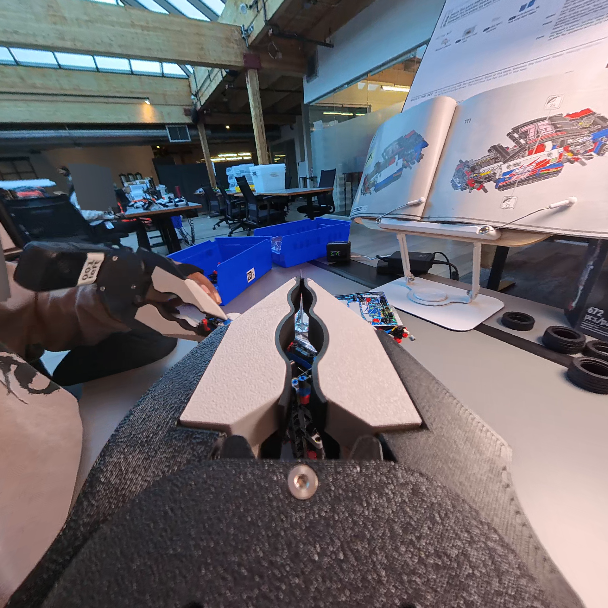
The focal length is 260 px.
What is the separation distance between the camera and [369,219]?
55.5 centimetres

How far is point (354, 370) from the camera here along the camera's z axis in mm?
78

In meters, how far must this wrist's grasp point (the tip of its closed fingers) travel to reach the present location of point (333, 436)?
0.094

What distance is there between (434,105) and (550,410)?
18.50 inches

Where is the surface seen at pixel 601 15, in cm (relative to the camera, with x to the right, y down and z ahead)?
(36.8, -35.7, 31.5)

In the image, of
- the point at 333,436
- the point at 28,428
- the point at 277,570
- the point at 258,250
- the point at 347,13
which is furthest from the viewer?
the point at 347,13

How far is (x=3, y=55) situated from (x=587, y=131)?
8.696 metres

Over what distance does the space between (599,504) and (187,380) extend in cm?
33.1

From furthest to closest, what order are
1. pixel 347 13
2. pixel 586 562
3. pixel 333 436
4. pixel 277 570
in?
pixel 347 13
pixel 586 562
pixel 333 436
pixel 277 570

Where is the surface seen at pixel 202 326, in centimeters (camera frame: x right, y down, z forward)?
(-11.6, 2.5, 29.3)

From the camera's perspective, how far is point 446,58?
0.460 metres

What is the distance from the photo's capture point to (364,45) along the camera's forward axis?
409.3cm

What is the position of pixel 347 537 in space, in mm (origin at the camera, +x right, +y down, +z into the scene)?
(7, 39, 43)

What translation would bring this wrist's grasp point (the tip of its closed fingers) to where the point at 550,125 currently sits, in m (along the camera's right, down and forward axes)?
(0.317, -0.215, 0.176)

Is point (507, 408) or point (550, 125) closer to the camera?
point (507, 408)

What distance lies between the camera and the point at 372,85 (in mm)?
4508

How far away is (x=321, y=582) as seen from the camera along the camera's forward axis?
3.8 centimetres

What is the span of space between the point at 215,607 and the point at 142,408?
0.151 ft

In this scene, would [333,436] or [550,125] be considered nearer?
[333,436]

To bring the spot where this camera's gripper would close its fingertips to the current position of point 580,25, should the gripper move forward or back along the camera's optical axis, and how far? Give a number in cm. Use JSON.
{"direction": "forward", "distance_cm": 17.5}

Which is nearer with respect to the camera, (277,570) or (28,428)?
(277,570)

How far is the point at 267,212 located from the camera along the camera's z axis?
12.495ft

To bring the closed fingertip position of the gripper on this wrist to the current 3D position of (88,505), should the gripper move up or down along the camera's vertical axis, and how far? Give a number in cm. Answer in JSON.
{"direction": "down", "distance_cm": 5.3}

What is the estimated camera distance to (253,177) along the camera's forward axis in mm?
4620

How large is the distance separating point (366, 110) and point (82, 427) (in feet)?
19.588

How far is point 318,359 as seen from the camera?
8.3 cm

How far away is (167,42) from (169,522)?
20.851 feet
